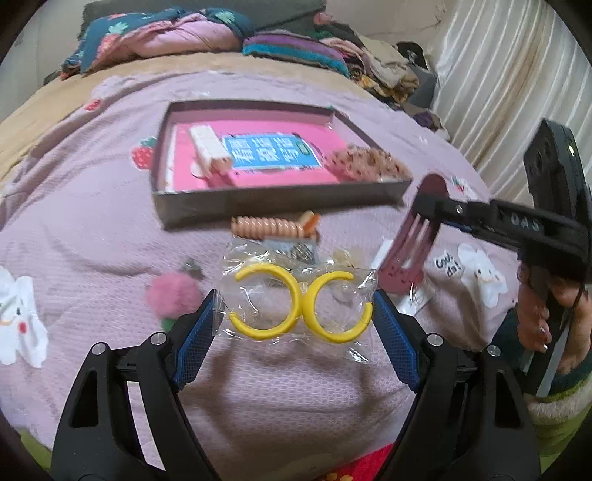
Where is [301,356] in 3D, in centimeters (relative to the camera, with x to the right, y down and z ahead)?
(0.4, 8.3, 14.2)

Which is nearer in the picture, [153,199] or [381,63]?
[153,199]

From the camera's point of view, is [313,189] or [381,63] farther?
[381,63]

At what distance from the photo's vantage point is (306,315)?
0.098 metres

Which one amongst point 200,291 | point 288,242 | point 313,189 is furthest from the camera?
point 313,189

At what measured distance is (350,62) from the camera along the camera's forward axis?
1299 mm

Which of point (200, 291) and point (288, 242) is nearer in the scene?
point (200, 291)

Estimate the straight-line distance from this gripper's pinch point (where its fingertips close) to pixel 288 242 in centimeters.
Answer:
6.6

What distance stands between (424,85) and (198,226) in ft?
7.012

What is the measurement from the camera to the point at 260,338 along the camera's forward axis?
94 mm

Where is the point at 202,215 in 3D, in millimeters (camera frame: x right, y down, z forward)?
(-80, -18, 185)

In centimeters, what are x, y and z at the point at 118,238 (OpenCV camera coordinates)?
(-15.5, 0.2, 15.6)

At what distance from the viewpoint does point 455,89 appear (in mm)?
1233

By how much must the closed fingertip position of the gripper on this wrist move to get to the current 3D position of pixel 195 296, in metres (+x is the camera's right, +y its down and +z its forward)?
(-0.065, 0.005, 0.004)

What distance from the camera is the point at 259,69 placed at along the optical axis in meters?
0.677

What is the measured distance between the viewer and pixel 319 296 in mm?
109

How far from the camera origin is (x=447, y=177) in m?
0.430

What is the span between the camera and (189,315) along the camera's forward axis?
0.086 m

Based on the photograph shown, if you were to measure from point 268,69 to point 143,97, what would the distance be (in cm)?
55.8

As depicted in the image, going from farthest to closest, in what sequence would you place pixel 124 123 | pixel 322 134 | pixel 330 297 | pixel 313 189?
pixel 322 134 → pixel 124 123 → pixel 313 189 → pixel 330 297

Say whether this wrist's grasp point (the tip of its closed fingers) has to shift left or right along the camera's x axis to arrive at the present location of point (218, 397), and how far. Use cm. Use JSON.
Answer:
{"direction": "left", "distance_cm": 4.8}

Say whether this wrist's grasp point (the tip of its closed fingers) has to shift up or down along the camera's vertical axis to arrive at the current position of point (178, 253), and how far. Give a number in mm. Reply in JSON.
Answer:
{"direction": "up", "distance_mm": 21}

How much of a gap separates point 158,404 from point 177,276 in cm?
10.3

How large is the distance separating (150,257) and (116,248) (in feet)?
0.119

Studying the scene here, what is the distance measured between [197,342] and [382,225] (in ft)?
0.758

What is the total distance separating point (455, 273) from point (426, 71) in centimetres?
212.1

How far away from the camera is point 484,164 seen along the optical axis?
1.155 meters
